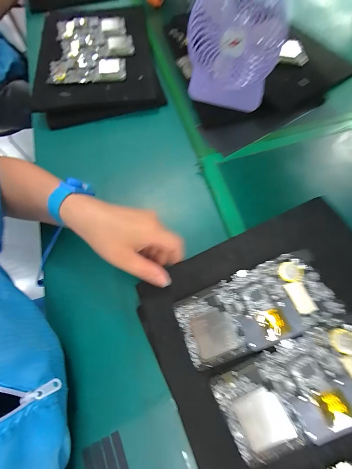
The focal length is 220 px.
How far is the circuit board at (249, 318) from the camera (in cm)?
22.6
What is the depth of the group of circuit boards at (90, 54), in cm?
46.1
